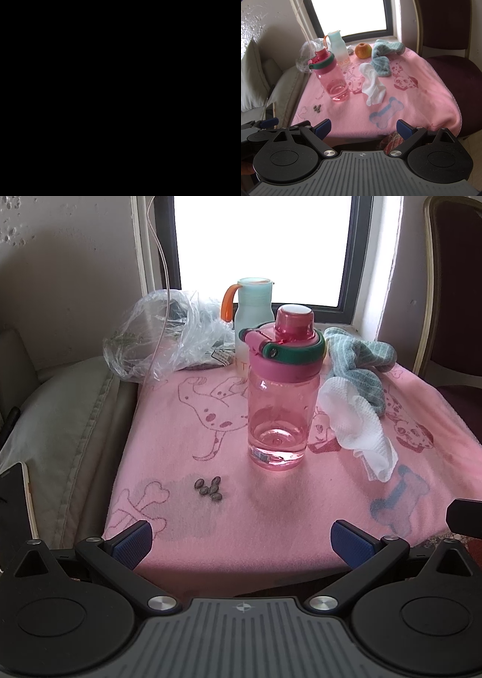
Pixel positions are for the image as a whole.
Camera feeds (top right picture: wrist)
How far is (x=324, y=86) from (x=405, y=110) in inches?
9.69

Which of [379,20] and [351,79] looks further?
[379,20]

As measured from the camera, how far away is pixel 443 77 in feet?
1.139

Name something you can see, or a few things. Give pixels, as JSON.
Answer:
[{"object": "white cloth", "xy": [373, 87]}]

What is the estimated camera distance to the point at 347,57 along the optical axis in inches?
18.55

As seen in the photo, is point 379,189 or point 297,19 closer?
point 379,189

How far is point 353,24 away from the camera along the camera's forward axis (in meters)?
0.558

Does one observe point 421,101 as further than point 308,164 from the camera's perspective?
Yes

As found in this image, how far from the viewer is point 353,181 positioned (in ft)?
0.128

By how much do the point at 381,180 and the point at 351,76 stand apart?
418 mm

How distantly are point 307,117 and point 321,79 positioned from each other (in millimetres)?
158

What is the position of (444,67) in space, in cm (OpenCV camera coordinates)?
(33.7, -12.3, 37.7)

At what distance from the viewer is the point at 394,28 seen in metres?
0.524

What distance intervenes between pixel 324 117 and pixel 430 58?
490 mm

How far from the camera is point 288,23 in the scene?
39.8 cm

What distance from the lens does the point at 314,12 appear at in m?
0.477

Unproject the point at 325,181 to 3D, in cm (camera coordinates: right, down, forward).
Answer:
(-1.7, 3.8, 3.7)

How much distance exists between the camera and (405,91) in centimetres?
34.5
